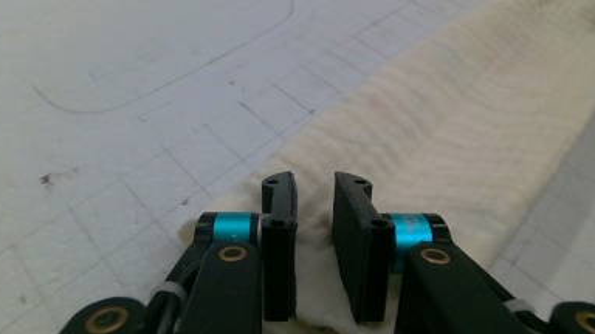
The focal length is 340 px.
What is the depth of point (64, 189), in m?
0.123
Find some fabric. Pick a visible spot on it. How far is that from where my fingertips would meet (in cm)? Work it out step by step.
Where the fingertips would meet: pixel (309, 207), depth ≈ 11.4 cm
Fabric: pixel (457, 127), depth ≈ 13.4 cm
Forward = object depth − fingertip depth = 13.4 − 11.4 = 2.0 cm
Right of the fingertips ≈ 6.1 cm
Down from the fingertips ≈ -3.1 cm
Distance = √(forward² + right² + down²) = √(2.0² + 6.1² + (-3.1)²) = 7.1 cm
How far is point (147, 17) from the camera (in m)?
0.184
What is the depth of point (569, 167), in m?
0.136
